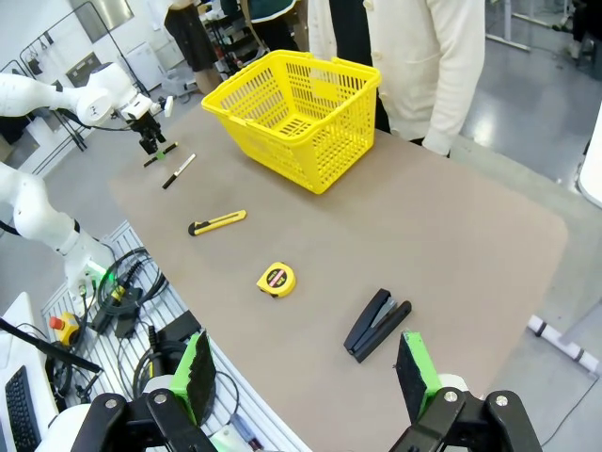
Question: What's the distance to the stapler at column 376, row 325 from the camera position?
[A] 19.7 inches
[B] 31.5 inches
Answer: [A]

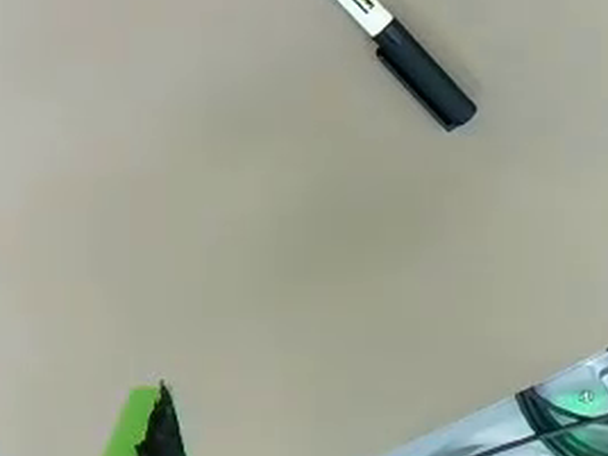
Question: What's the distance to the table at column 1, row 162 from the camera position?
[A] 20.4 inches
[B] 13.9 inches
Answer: [B]

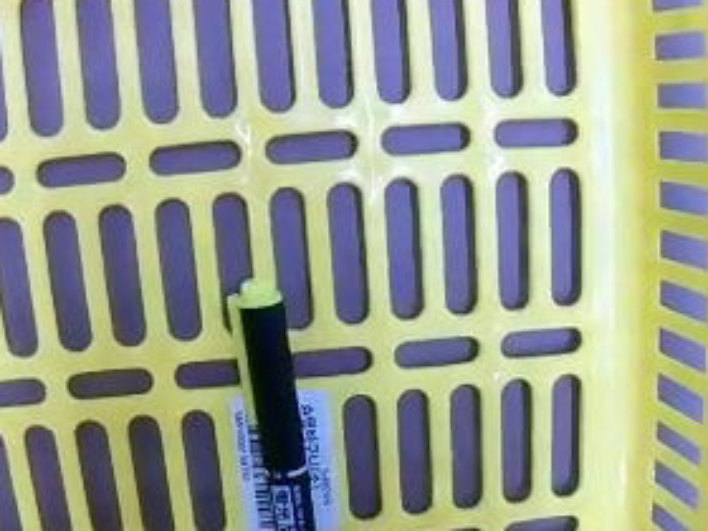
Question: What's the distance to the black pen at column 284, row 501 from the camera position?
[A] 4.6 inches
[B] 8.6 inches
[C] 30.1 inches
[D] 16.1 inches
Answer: [B]

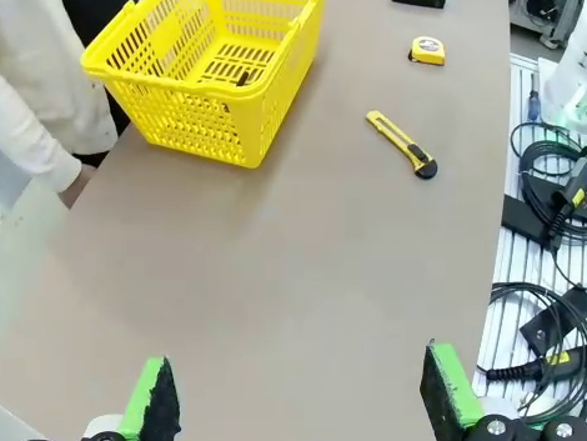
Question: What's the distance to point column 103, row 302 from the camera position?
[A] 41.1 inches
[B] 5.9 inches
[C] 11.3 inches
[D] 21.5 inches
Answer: [D]

